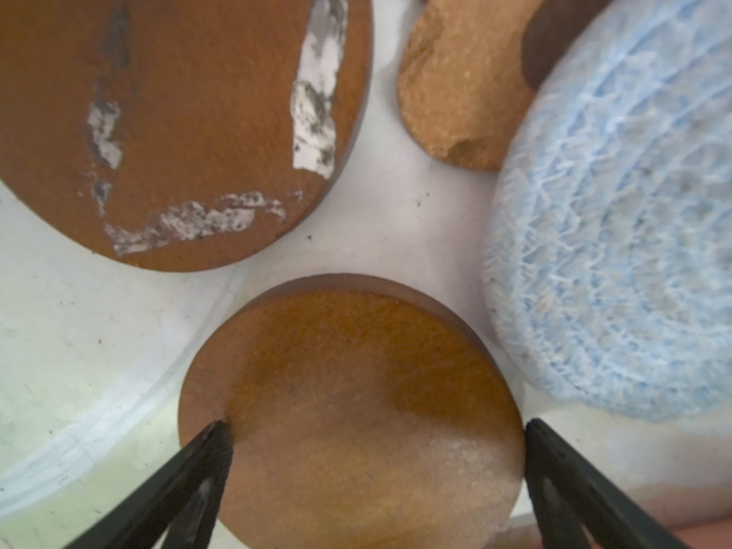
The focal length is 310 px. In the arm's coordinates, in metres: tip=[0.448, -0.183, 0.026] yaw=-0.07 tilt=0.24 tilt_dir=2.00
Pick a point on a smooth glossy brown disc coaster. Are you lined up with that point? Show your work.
Smooth glossy brown disc coaster: at (353, 418)
Spot straight below the gripper: (374, 443)
Error right in the picture ≈ -0.007 m
Error up in the picture ≈ 0.009 m
Picture right, in the arm's axes = (cos(yaw), sin(yaw)) = (cos(-0.07), sin(-0.07)) = (0.998, -0.070)
Picture up, in the arm's axes = (-sin(yaw), cos(yaw)) = (0.070, 0.998)
Move = error right · picture right + error up · picture up = -0.007 · (0.998, -0.070) + 0.009 · (0.070, 0.998) = (-0.006, 0.009) m
New position = tip + move = (0.448, -0.183) + (-0.006, 0.009) = (0.442, -0.174) m
Distance to move = √((-0.006)² + 0.009²) = 0.011 m
Lined up (within 0.02 m)? 0.011 < 0.02, so yes
